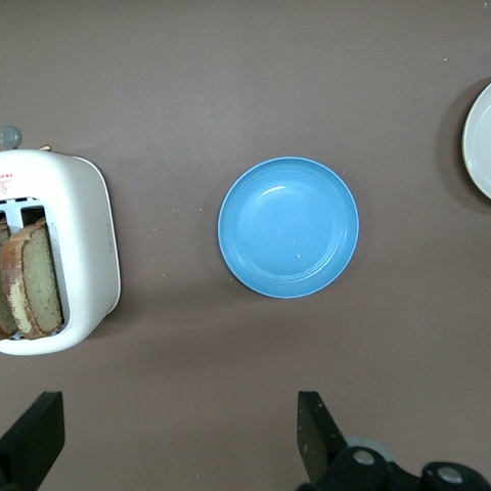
Grasp planning: width of the blue plate? Round it. Spell it out.
twenty centimetres
Is it the blue plate or the toaster that's closer to the camera?
the toaster
